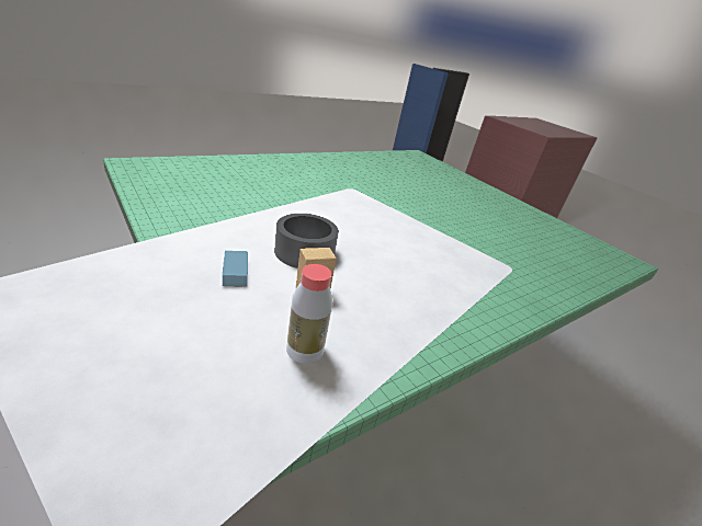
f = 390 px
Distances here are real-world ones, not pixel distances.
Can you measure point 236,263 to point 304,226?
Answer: about 5.8 in
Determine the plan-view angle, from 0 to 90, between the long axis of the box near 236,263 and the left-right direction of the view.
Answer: about 78 degrees
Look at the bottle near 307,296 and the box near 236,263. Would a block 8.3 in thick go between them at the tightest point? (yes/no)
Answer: no
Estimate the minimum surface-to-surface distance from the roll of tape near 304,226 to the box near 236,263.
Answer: about 1.8 in
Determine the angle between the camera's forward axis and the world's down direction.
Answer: about 58 degrees
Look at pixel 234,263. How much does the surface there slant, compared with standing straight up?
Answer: about 90 degrees
